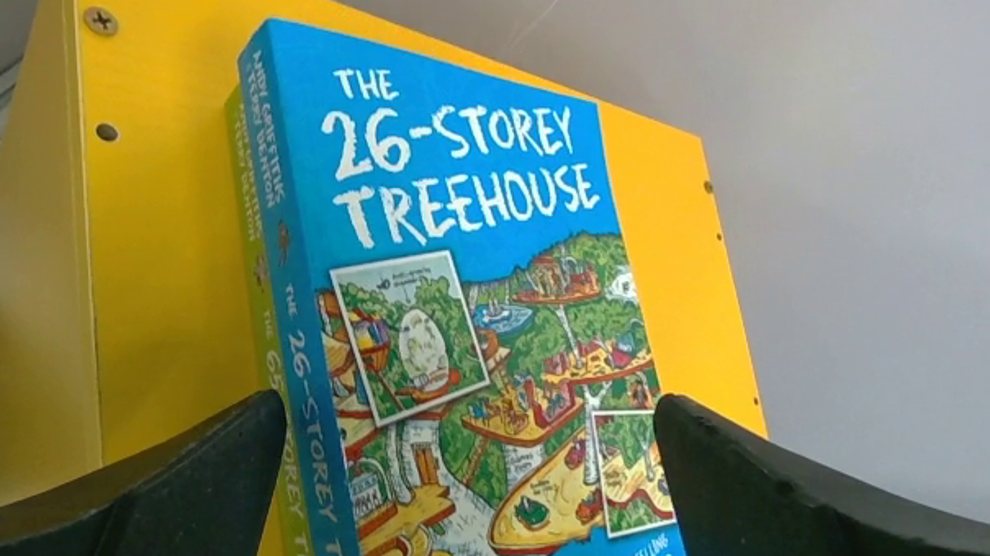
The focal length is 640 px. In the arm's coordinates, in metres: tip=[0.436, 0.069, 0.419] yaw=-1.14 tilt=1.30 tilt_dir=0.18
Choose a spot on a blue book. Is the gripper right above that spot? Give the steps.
Blue book: pixel (472, 362)
Where the gripper would land: (431, 410)
Offset right in the picture ≈ 0.012 m
Offset up in the picture ≈ 0.015 m
Picture right, in the arm's axes = (cos(yaw), sin(yaw)) = (cos(-1.14), sin(-1.14)) = (0.418, -0.909)
Picture up, in the arm's axes = (-sin(yaw), cos(yaw)) = (0.909, 0.418)
Move = offset right · picture right + offset up · picture up = 0.012 · (0.418, -0.909) + 0.015 · (0.909, 0.418) = (0.019, -0.005) m
Target = tip + move = (0.436, 0.069) + (0.019, -0.005) = (0.455, 0.064) m
Distance to move = √(0.019² + (-0.005)²) = 0.01965 m
Lined up (within 0.02 m)? 0.01965 < 0.02, so yes
